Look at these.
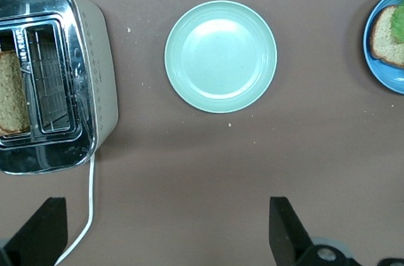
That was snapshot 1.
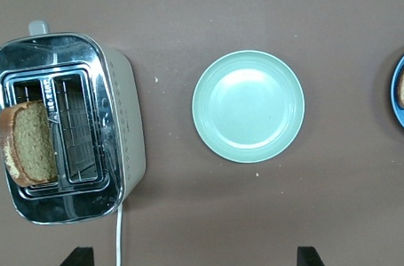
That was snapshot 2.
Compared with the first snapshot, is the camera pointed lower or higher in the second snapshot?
higher
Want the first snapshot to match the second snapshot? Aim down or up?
up
